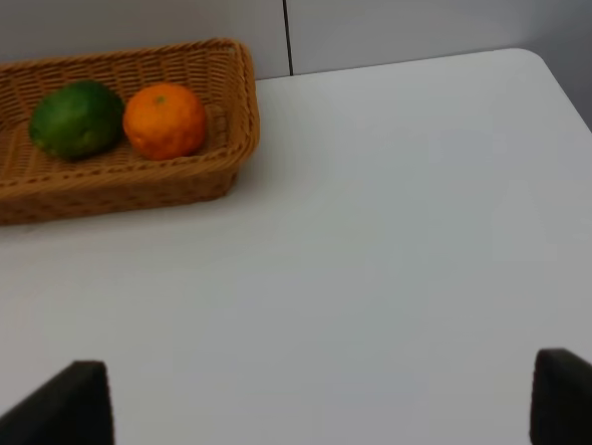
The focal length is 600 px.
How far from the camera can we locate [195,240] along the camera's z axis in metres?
0.523

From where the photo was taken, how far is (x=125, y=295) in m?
0.486

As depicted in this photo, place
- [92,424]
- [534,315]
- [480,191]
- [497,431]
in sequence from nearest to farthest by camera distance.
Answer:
[92,424]
[497,431]
[534,315]
[480,191]

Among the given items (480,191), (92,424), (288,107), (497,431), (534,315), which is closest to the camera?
(92,424)

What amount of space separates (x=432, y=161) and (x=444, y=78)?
14.2 cm

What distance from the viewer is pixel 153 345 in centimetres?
45.0

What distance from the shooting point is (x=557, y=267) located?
463 mm

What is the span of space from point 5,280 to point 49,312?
6.0 cm

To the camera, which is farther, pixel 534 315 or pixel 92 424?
pixel 534 315

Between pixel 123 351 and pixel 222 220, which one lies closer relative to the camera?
pixel 123 351

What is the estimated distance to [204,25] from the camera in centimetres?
64.3

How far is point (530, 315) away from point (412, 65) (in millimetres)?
353

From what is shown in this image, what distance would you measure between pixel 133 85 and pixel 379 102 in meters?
0.261

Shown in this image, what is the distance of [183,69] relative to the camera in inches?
25.34

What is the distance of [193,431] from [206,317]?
9.1 centimetres

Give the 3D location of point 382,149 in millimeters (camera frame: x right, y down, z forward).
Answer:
(84, -71, 587)

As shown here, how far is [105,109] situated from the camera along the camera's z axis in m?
0.577

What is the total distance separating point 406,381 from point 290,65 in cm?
40.7

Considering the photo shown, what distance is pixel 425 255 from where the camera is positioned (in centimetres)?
48.6

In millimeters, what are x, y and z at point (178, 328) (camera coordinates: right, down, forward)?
(-89, 81, 458)

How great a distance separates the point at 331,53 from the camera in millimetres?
680

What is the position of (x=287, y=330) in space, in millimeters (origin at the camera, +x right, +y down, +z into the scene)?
(-6, 80, 446)

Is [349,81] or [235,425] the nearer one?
[235,425]
